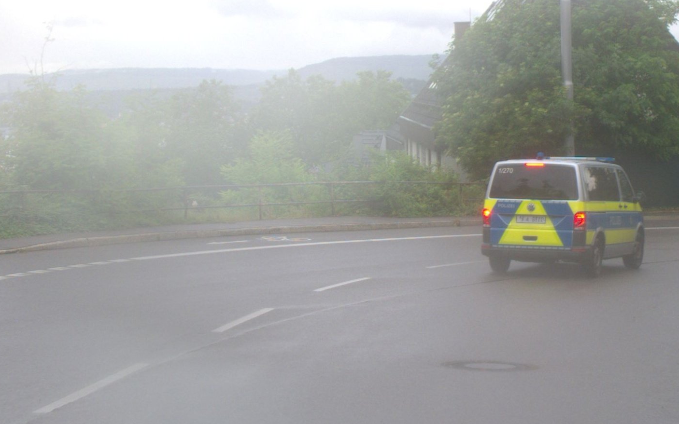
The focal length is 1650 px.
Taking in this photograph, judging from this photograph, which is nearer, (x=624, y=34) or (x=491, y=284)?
(x=491, y=284)

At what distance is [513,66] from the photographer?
48928 mm

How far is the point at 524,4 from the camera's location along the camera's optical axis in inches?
2031

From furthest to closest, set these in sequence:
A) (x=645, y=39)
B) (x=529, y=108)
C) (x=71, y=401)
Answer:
(x=645, y=39), (x=529, y=108), (x=71, y=401)

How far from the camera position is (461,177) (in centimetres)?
5265

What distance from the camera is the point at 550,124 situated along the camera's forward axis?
4606 centimetres

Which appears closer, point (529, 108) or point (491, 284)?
point (491, 284)

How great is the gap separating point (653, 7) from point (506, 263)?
23467mm

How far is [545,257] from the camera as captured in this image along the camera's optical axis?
26.6 metres

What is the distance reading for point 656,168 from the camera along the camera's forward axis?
50190 mm

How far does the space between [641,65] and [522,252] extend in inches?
889

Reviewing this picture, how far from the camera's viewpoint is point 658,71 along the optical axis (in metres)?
47.5

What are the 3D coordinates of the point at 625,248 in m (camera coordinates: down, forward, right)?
(0.62, 28.38, 4.90)

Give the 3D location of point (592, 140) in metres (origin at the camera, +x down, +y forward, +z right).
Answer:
(-2.05, 47.71, 7.29)

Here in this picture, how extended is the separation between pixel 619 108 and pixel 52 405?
37.4 m

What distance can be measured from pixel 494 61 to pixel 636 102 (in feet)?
15.5

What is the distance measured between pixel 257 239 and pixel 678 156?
65.3ft

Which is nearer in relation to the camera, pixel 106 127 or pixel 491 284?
pixel 491 284

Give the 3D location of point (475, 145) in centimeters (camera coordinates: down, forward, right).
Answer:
(-187, 4722, 390)

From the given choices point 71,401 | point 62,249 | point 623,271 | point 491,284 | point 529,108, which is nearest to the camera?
point 71,401

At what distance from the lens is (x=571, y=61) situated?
4748 centimetres

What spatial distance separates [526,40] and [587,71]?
293 centimetres

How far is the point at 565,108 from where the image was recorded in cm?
4686
